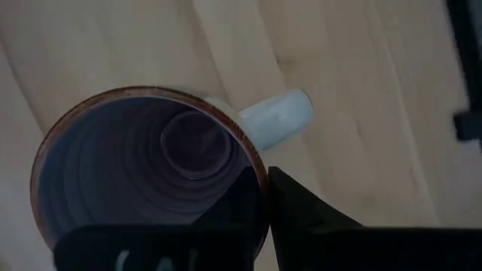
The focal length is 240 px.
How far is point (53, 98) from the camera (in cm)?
17.9
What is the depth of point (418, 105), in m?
0.206
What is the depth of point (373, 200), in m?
0.211
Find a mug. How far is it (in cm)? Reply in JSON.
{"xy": [146, 153], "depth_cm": 13.1}
